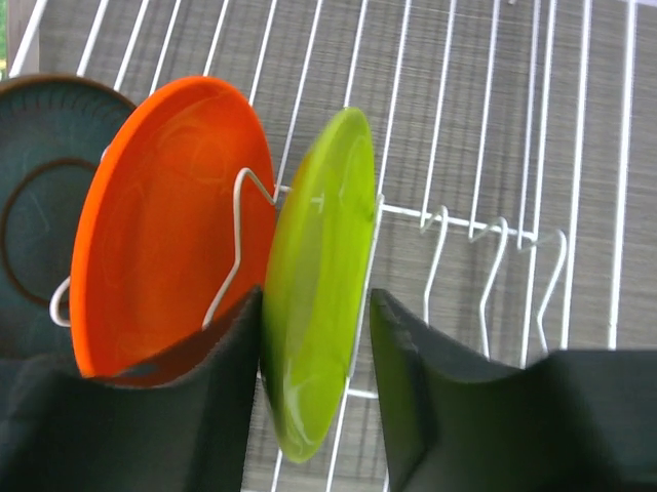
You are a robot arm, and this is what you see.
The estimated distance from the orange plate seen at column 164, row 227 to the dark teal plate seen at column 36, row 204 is 5.8 cm.
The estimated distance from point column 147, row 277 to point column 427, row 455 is 11.9 cm.
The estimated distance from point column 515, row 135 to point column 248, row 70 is 19.3 cm.
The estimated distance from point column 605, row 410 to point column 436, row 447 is 4.0 cm.
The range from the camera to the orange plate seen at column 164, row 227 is 15.7 cm.
